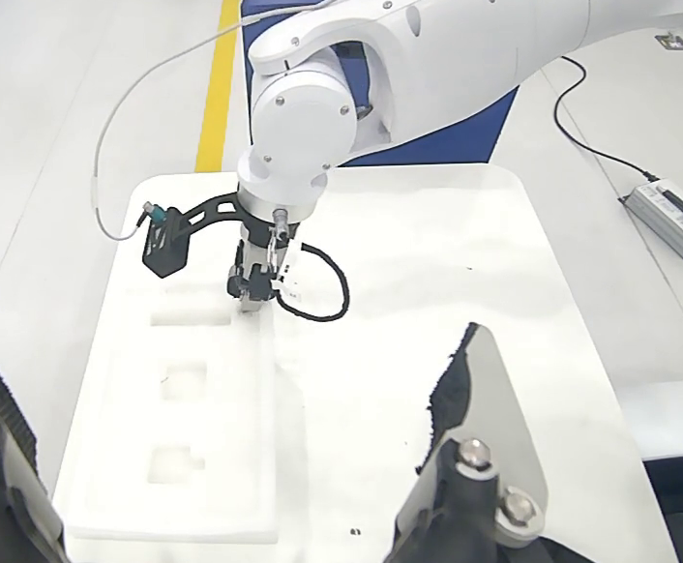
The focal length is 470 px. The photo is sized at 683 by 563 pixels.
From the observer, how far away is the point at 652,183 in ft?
5.391

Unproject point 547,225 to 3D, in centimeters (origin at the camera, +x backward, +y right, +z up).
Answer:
(-160.5, 62.1, 16.9)

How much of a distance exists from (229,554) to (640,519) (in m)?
0.387

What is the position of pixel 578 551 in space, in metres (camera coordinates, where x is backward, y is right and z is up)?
(-0.455, 0.214, -0.245)

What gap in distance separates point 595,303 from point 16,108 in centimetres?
228.2

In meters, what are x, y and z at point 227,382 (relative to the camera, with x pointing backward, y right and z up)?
(-0.487, -0.120, -0.110)

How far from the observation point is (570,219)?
64.21 inches

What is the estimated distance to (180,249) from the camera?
0.419 meters

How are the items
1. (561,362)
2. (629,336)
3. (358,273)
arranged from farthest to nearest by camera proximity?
(629,336)
(358,273)
(561,362)

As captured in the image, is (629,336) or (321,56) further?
(629,336)

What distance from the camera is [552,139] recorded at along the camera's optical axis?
1877 millimetres

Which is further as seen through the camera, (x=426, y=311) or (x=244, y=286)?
(x=426, y=311)

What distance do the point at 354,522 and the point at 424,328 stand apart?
243 mm

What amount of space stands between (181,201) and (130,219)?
85mm

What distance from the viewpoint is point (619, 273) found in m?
1.508

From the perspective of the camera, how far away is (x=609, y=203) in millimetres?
1688

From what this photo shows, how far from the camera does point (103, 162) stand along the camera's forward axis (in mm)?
1621

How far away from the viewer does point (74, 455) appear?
0.411m

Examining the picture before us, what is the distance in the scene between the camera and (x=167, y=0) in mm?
2433

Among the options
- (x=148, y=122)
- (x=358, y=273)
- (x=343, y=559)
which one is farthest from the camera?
(x=148, y=122)

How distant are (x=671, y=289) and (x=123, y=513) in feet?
5.137

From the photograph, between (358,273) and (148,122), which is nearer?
(358,273)

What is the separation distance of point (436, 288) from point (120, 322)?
399 mm
